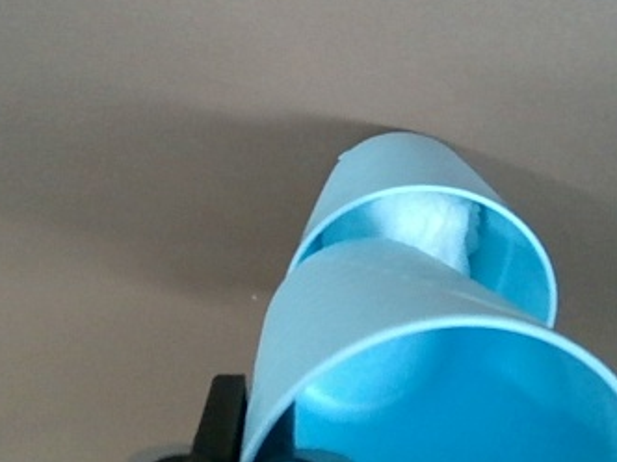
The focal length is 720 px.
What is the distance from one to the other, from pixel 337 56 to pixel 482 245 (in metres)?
0.08

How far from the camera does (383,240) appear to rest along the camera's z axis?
0.710ft

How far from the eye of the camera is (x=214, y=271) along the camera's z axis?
0.967 feet

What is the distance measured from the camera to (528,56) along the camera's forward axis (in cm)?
25.2

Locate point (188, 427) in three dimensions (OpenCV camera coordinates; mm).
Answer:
(-54, 87, 328)

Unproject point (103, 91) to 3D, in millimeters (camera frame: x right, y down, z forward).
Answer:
(-77, -52, 266)

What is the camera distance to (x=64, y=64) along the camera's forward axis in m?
0.26

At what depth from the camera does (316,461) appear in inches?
5.11

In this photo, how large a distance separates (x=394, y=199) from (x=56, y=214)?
13.8 cm

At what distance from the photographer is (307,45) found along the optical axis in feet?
0.83

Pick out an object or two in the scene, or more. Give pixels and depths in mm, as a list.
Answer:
- blue cup (458,444): 192 mm

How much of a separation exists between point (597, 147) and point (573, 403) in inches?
5.35

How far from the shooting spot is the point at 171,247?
0.956 ft

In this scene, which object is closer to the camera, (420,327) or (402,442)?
(420,327)

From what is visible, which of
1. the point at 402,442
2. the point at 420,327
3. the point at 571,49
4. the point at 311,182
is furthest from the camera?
the point at 311,182

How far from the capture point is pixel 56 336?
0.31 m

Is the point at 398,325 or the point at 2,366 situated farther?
the point at 2,366

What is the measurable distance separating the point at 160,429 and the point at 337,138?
15.8cm
